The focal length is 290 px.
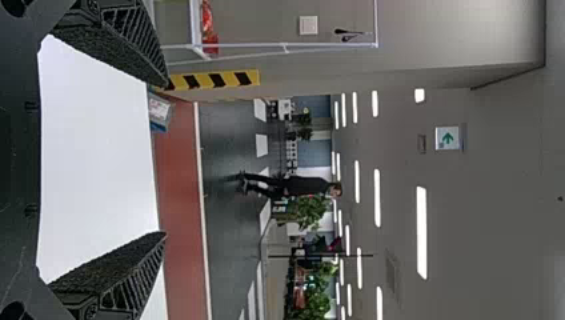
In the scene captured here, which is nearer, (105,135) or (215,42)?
(105,135)

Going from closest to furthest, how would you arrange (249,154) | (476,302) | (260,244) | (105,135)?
(105,135) < (476,302) < (249,154) < (260,244)

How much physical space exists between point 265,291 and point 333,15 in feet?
20.272

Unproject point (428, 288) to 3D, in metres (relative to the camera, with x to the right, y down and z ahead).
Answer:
(1.986, 1.772, 3.901)

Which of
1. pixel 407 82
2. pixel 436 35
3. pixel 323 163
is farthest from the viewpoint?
pixel 323 163

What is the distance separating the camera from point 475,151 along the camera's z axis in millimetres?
2717

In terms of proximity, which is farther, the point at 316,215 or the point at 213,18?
the point at 316,215

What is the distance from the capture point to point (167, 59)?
2.065 meters

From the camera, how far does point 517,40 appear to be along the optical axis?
1.871 meters

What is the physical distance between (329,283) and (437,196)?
828.9cm

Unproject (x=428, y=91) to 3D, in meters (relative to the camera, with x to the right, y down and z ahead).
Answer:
(1.845, -0.854, 3.635)

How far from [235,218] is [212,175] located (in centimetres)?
119.7

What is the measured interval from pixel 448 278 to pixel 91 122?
3939 millimetres

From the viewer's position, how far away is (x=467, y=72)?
2.081 metres

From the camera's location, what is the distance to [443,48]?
6.286 feet

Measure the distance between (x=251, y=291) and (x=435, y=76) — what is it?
15.346ft

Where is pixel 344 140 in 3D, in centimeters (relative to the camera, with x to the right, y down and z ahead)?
(172.2, -50.4, 806.4)

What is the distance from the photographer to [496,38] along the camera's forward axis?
1.881 m

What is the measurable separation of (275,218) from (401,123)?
5171 millimetres

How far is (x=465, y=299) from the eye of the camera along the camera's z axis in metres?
2.966

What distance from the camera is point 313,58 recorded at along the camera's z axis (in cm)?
200.1

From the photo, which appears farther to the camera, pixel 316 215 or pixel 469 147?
pixel 316 215

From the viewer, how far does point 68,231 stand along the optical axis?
354 millimetres
